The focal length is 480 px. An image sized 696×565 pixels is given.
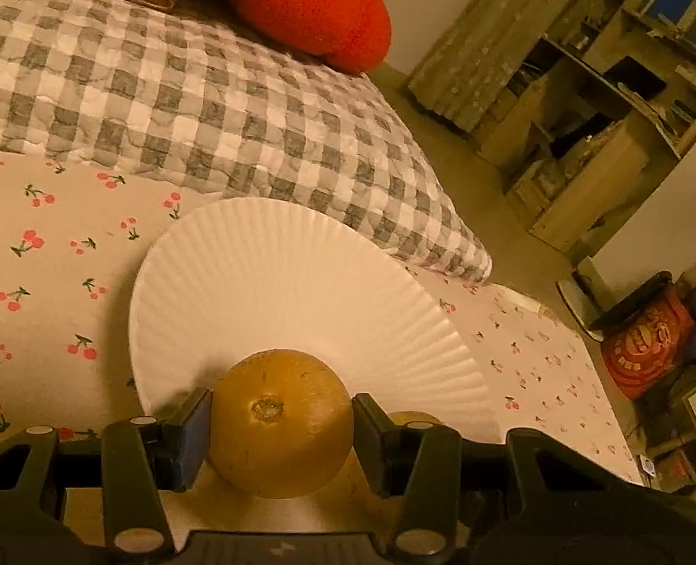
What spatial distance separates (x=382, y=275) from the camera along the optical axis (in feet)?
0.965

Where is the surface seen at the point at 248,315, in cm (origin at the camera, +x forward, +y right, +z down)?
(23.5, -4.9, 1.7)

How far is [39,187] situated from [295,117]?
0.600 feet

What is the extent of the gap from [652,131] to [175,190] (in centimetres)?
195.9

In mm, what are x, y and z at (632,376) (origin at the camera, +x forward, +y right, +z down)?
(1398, 980, 306)

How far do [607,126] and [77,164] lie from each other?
188.6cm

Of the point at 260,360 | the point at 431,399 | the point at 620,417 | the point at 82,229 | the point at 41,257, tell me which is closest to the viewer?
the point at 260,360

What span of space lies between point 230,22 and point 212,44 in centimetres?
8.2

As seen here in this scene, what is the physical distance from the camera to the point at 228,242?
238 mm

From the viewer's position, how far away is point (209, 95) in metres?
0.291

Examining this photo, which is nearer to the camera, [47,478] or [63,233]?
[47,478]

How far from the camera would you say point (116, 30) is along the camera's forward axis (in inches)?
10.56

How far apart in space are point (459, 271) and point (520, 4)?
2.016 meters

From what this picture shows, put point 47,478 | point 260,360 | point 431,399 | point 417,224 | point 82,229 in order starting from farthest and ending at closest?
point 417,224 > point 431,399 > point 82,229 > point 260,360 > point 47,478

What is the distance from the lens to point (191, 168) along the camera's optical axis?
0.289 m

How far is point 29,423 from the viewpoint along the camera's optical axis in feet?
0.507

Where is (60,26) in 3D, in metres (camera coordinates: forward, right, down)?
(0.236, -0.179, -0.170)

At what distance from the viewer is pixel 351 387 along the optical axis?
0.267 m

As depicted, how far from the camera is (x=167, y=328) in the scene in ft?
0.603

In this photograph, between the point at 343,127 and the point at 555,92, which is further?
the point at 555,92

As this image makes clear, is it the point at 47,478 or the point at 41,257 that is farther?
the point at 41,257

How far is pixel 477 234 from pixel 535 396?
50.14 inches

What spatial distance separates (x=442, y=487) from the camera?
0.255 feet
